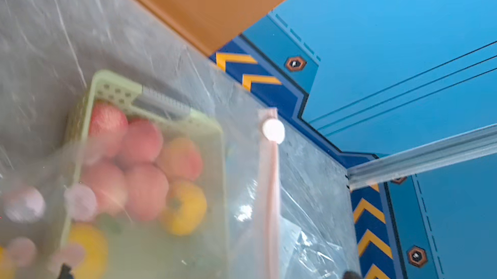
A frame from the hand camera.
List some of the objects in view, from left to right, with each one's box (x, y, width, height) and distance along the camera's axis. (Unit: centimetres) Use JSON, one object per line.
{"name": "red peach", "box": [80, 161, 48, 54], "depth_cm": 36.9}
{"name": "red peach", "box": [88, 101, 40, 56], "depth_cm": 40.0}
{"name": "red peach", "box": [118, 119, 45, 48], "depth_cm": 43.5}
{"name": "red peach", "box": [125, 164, 44, 58], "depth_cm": 41.0}
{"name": "red peach", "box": [156, 137, 47, 44], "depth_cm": 46.5}

